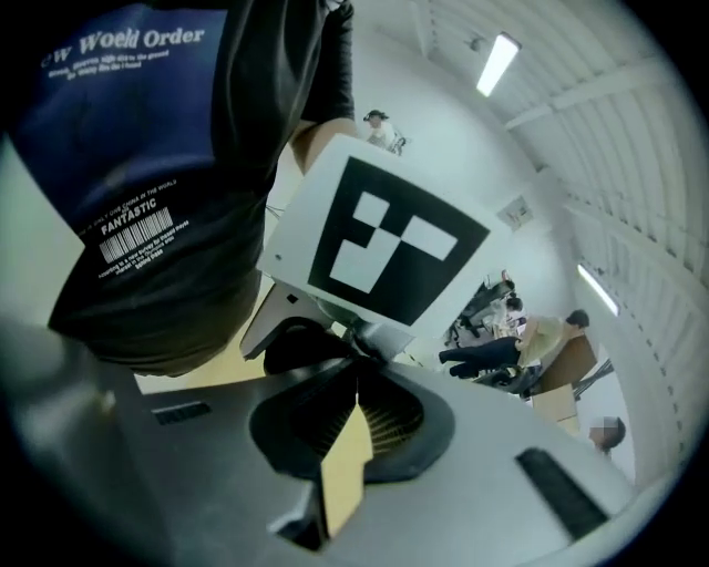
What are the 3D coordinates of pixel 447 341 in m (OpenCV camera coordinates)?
(1.458, 1.019, 2.396)

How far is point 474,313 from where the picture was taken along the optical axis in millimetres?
1996

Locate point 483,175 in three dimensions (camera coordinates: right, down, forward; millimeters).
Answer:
(2177, -1760, 2172)

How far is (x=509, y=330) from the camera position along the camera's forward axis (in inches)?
78.91

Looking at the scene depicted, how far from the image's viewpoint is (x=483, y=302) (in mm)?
1940

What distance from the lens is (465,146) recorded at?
206.9cm

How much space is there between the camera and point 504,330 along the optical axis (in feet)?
6.47

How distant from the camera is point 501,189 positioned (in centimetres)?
213.3

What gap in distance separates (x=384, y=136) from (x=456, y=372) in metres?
3.28

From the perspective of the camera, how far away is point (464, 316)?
6.931 ft

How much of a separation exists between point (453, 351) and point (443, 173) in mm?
2864

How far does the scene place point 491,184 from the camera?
2178mm

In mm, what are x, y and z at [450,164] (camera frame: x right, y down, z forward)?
(1632, -1977, 2338)

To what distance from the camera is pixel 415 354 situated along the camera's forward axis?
6.070 ft
